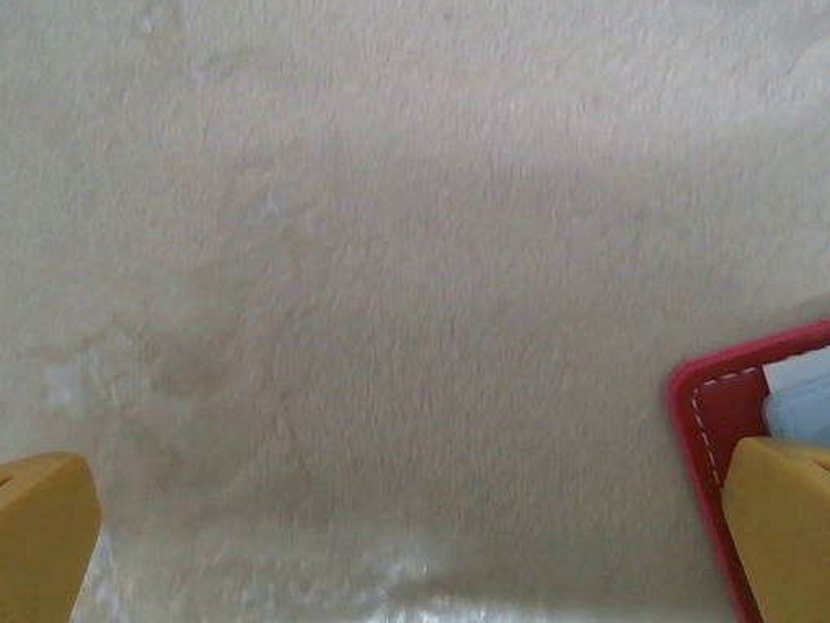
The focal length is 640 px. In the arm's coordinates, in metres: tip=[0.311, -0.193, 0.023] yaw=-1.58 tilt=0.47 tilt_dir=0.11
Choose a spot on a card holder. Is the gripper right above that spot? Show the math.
Card holder: pixel (698, 416)
Where the gripper would land: (405, 455)
Offset right in the image ≈ 0.045 m
Offset up in the image ≈ 0.007 m
Image right, in the arm's axes = (cos(yaw), sin(yaw)) = (cos(-1.58), sin(-1.58)) = (-0.009, -1.000)
Image up, in the arm's axes = (-sin(yaw), cos(yaw)) = (1.000, -0.009)
Move = offset right × image right + offset up × image up = 0.045 × (-0.009, -1.000) + 0.007 × (1.000, -0.009) = (0.007, -0.045) m
New position = tip + move = (0.311, -0.193) + (0.007, -0.045) = (0.318, -0.238) m
Distance to move = √(0.007² + (-0.045)²) = 0.046 m
Lined up (within 0.02 m)? 0.046 ≥ 0.02, so no
